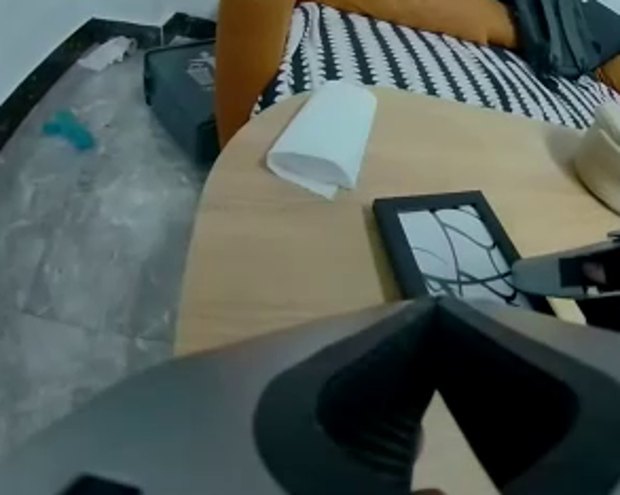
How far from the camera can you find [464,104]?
38.0 cm

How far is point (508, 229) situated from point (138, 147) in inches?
34.47

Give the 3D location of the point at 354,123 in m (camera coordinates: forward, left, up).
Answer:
(0.280, -0.037, 0.112)

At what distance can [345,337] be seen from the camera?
0.09m

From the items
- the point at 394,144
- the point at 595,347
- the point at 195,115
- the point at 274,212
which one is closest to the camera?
the point at 595,347

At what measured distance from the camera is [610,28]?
69.0 cm

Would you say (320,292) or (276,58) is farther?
(276,58)

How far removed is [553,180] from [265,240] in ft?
1.18

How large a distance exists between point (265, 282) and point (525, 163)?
0.34 m

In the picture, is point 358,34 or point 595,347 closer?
point 595,347

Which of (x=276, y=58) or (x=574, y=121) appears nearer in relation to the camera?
(x=276, y=58)

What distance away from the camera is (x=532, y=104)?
56.7cm

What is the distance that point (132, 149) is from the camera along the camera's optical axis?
81.8 centimetres

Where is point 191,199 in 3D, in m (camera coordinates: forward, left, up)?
(0.780, 0.279, 0.100)

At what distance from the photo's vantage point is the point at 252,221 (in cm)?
25.8

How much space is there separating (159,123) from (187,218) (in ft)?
1.04

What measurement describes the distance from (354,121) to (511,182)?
202mm

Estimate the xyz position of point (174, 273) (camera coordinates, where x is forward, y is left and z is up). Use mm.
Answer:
(702, 277, -61)

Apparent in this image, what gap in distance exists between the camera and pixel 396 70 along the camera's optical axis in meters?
0.53

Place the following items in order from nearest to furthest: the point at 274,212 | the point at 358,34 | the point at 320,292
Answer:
the point at 320,292 < the point at 274,212 < the point at 358,34

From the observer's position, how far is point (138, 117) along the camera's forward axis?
0.86m

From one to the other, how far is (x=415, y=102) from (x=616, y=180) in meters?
0.30

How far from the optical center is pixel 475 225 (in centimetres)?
25.2
